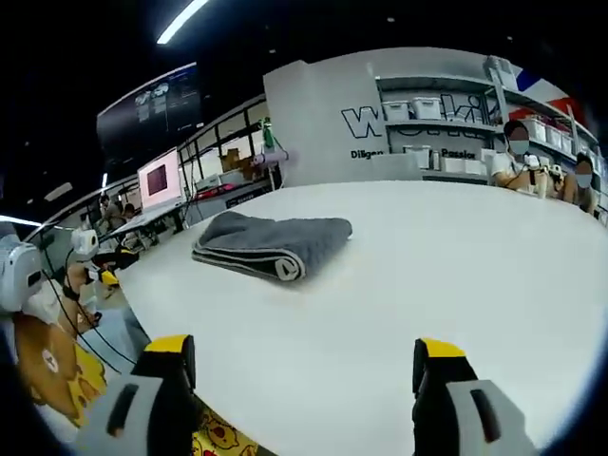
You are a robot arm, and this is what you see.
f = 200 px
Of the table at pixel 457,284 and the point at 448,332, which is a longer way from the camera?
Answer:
the table at pixel 457,284
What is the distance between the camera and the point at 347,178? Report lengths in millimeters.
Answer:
2721 millimeters
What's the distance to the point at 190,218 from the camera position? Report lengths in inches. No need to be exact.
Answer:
105 inches
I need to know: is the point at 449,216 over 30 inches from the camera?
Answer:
no
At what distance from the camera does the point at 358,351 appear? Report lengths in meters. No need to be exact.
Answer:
0.16 meters
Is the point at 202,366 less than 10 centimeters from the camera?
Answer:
no
